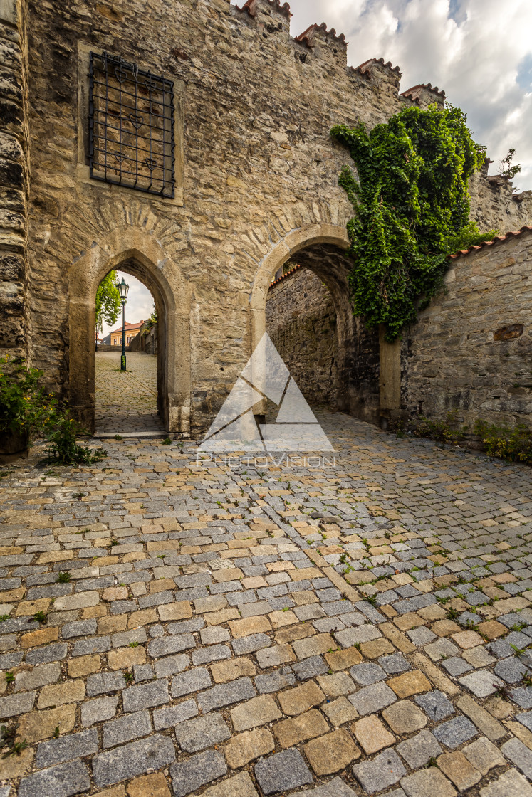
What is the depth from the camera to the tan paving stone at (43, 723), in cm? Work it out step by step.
Edges: (17, 730), (75, 717)
Physical size across the view ≈ 24.5 cm
Apparent size = √((75 − 17)² + (730 − 717)²) = 59 px
Focal length ≈ 390 px
Depth = focal length × physical size / apparent size = 390 × 24.5 / 59 = 161.9 cm
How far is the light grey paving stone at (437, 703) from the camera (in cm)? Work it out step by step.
Edges: (426, 692), (444, 717)
Physical size across the view ≈ 14.7 cm
Apparent size = √((444 − 426)² + (717 − 692)²) = 31 px
Depth = focal length × physical size / apparent size = 390 × 14.7 / 31 = 184.9 cm
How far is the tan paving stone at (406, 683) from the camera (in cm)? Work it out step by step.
Edges: (392, 689), (426, 678)
Physical size across the view ≈ 18.5 cm
Apparent size = √((426 − 392)² + (689 − 678)²) = 36 px
Depth = focal length × physical size / apparent size = 390 × 18.5 / 36 = 200.4 cm
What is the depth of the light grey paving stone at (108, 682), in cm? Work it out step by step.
Edges: (86, 687), (124, 678)
Physical size across the view ≈ 17.9 cm
Apparent size = √((124 − 86)² + (687 − 678)²) = 39 px
Depth = focal length × physical size / apparent size = 390 × 17.9 / 39 = 179.0 cm
